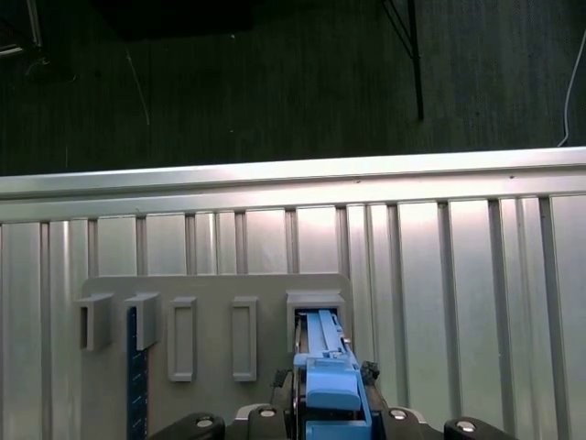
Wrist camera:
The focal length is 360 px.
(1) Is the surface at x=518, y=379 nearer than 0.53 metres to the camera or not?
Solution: Yep.
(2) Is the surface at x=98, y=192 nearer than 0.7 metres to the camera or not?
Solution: Yep.
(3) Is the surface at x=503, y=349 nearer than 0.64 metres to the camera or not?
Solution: Yep.
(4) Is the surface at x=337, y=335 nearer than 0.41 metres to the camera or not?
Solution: Yep.
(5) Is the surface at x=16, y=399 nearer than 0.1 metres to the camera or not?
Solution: Nope.
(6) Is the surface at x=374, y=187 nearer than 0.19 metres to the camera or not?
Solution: Nope.
